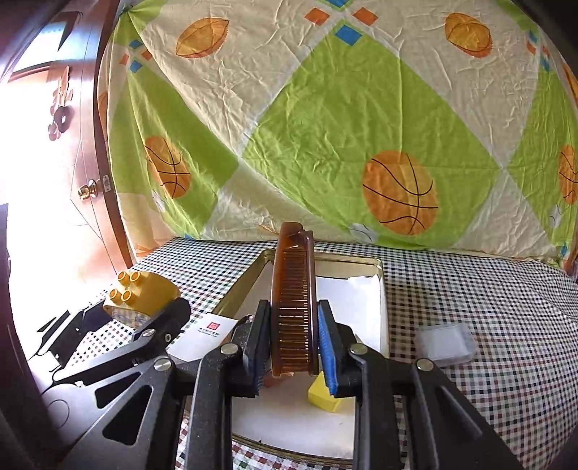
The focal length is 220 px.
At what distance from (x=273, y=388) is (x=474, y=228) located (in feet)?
1.53

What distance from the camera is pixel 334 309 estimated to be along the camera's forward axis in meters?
0.30

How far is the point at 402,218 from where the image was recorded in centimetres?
38.2

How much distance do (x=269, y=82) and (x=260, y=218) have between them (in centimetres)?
28.8

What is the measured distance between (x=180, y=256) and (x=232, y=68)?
1.416 ft

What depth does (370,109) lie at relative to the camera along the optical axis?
12.12 inches

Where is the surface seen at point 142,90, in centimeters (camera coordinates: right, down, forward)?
(-37.4, -39.7, 35.5)

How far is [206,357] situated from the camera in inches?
2.75

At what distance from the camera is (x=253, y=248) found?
495mm

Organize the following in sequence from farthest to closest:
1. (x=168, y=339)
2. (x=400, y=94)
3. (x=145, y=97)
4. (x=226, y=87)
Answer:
1. (x=145, y=97)
2. (x=226, y=87)
3. (x=400, y=94)
4. (x=168, y=339)

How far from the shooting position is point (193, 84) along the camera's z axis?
338 millimetres

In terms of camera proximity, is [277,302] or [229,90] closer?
[277,302]

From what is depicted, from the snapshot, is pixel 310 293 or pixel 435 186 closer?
pixel 310 293

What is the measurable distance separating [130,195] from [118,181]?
0.06 meters

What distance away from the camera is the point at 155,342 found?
3.64 inches

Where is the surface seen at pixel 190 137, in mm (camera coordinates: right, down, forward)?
(-225, -248, 414)

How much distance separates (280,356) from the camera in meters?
0.10

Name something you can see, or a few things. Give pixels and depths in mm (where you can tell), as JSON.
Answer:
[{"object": "brown comb", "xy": [294, 296], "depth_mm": 117}, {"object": "small yellow wedge", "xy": [325, 396]}, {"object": "clear plastic case", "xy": [446, 341]}, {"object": "tin", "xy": [381, 274], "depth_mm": 295}, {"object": "checked tablecloth", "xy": [488, 325]}, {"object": "white card", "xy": [208, 334], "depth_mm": 194}]
